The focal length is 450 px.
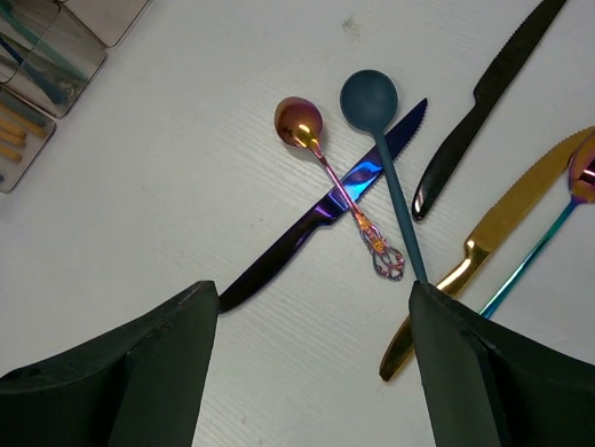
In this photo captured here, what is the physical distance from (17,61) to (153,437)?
0.45 m

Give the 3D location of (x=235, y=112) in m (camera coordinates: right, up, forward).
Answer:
(-0.049, 0.087, 0.359)

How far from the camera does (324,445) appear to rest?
0.917ft

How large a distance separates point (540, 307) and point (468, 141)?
0.386 feet

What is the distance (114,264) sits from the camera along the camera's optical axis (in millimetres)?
349

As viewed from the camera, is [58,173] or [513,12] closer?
[513,12]

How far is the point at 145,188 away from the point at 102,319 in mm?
105

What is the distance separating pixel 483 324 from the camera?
0.10m

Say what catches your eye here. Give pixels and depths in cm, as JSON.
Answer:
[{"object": "dark blue knife", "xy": [315, 225], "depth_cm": 31.6}, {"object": "teal spoon", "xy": [370, 99], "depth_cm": 31.9}, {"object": "black knife", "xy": [498, 81], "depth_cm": 31.1}, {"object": "gold knife", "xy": [509, 213], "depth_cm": 28.8}, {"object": "small copper spoon", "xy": [298, 122], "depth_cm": 33.0}]

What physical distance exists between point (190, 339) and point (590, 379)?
3.59 inches

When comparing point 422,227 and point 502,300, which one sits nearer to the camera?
point 502,300

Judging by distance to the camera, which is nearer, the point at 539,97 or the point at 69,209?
the point at 539,97

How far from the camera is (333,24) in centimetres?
35.9

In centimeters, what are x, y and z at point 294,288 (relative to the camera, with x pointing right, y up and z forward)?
(-0.2, -4.4, 31.1)

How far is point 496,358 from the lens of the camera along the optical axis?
80 millimetres

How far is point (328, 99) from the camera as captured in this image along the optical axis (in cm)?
34.3

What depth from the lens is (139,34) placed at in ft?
1.33

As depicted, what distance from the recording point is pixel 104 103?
1.291 ft
